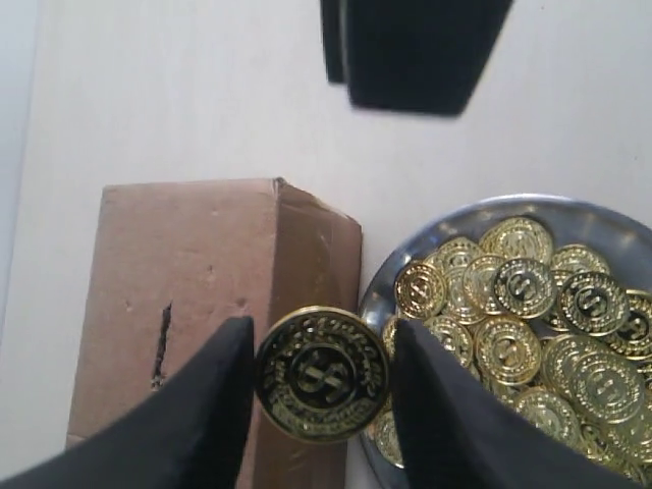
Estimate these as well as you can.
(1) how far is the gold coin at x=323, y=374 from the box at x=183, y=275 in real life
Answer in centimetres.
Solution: The distance is about 18.0 centimetres.
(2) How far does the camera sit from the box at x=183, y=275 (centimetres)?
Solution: About 27.5 centimetres from the camera.
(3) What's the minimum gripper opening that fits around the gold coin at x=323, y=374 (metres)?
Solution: Looks like 0.030 metres.
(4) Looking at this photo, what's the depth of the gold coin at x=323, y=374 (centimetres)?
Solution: 11.1 centimetres from the camera.
